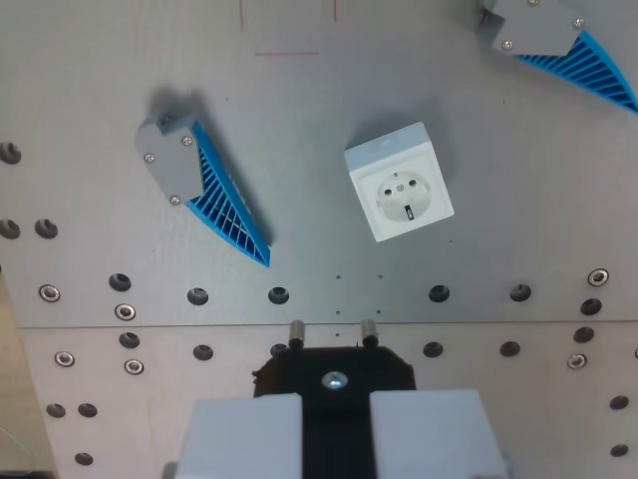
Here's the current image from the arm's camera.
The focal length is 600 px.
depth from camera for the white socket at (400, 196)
17.5 in

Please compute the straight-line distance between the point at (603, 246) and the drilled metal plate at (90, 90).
16.7 in

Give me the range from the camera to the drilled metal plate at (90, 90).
17.3 in

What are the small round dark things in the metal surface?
drilled holes

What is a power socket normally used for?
plugging in electrical devices

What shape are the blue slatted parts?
They are long and taper to a point.

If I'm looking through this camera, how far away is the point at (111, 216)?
19.1 in

